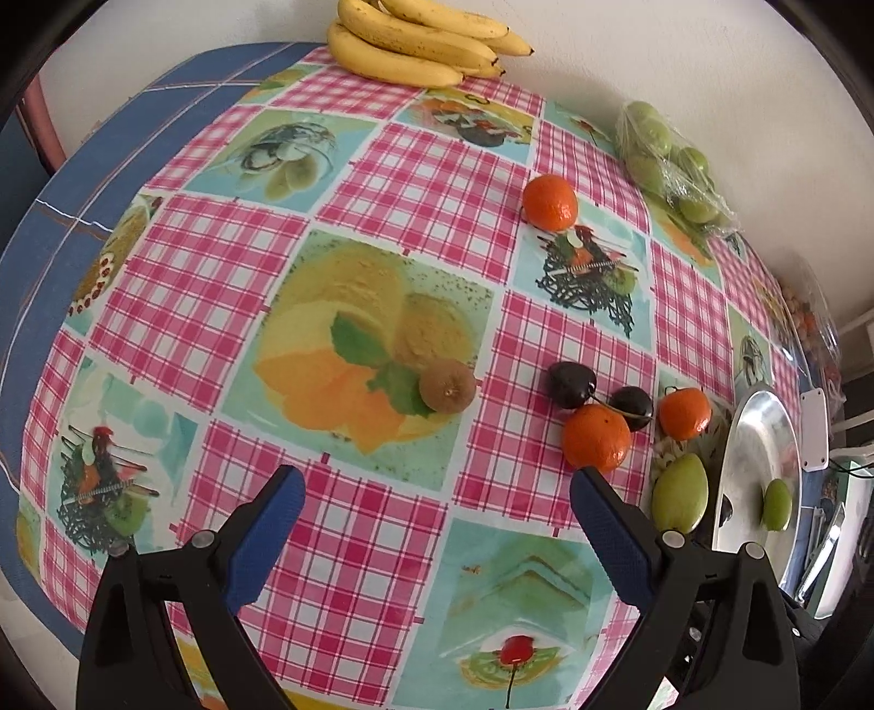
From the viewpoint of this photo, the kiwi located at 447,384 is 14 cm away.
